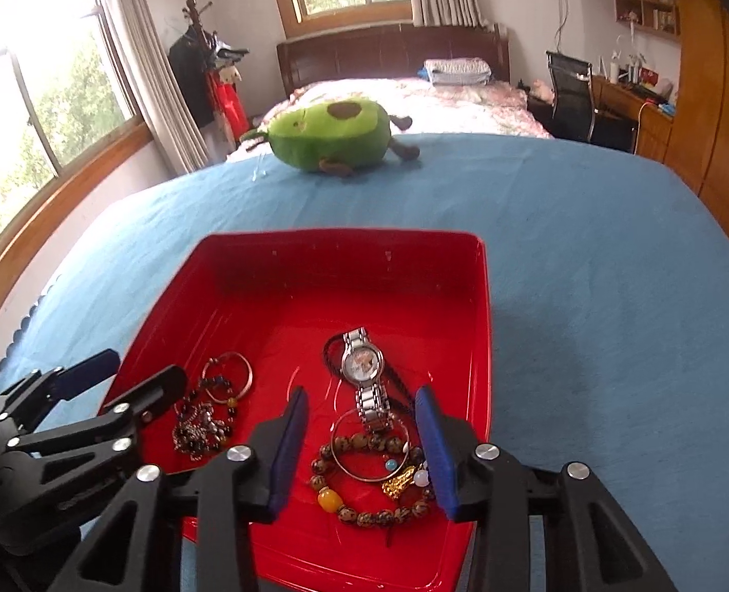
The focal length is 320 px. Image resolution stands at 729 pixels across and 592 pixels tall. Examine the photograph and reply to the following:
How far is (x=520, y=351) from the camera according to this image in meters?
0.216

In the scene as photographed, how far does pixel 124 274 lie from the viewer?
0.393m

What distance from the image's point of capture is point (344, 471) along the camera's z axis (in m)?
0.181

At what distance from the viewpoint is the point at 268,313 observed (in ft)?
0.932

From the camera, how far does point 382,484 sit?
171 mm

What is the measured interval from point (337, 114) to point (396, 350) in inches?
13.34

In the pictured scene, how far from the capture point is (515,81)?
75.74 inches

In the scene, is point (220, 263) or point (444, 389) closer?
point (444, 389)

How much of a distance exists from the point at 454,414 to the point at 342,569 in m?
0.127

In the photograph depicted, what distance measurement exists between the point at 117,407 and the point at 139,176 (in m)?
1.944

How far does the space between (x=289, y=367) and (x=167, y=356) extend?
113 mm

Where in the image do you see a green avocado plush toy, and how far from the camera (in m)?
[331,136], 0.390 m

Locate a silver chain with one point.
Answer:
(203, 424)

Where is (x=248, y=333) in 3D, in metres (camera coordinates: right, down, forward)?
(-0.105, 0.034, 0.272)

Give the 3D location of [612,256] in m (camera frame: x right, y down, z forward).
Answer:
(0.265, -0.046, 0.259)

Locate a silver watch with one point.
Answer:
[362, 365]

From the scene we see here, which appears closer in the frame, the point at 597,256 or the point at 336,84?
the point at 597,256

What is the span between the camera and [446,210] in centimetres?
33.9

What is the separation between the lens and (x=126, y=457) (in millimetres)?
74

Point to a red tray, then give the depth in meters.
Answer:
(341, 269), 0.266 meters

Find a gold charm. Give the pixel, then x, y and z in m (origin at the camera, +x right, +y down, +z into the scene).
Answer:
[400, 482], at (0.022, 0.113, 0.166)

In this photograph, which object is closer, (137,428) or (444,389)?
(137,428)
